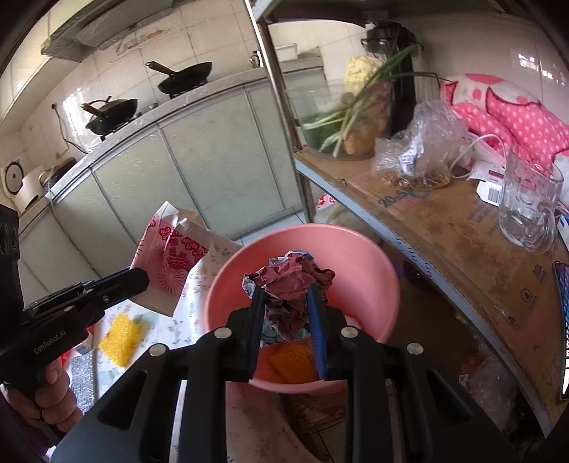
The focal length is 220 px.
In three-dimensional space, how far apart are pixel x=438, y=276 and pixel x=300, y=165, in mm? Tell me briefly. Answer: The 3D distance between pixel x=438, y=276 and pixel x=300, y=165 comes to 387mm.
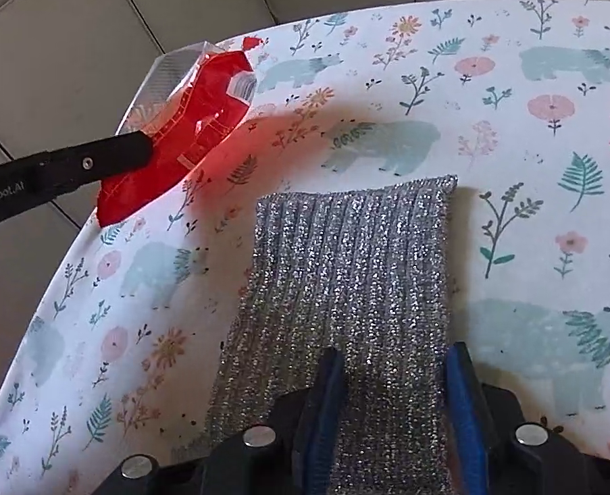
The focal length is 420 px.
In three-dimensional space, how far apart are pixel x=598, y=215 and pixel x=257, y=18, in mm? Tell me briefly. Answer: The 3D distance between pixel x=598, y=215 and pixel x=257, y=18 comes to 1016mm.
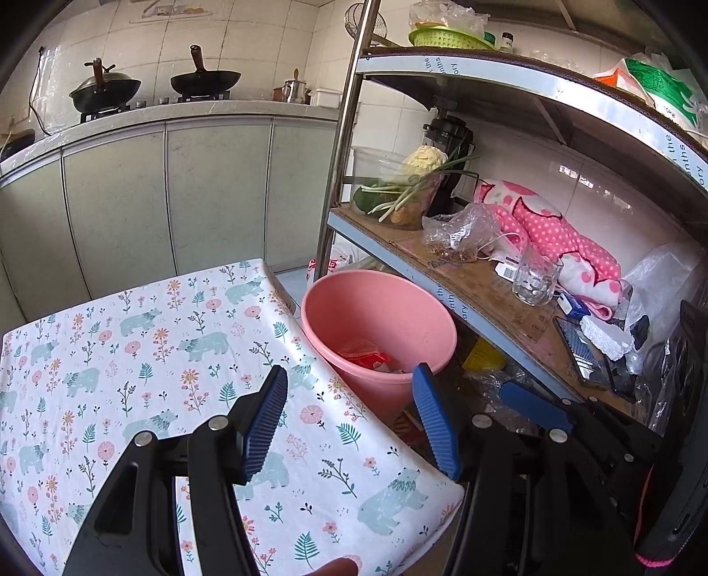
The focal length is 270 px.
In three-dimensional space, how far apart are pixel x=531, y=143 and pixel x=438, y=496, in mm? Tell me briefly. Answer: The 3D distance between pixel x=531, y=143 and pixel x=438, y=496 comes to 804mm.
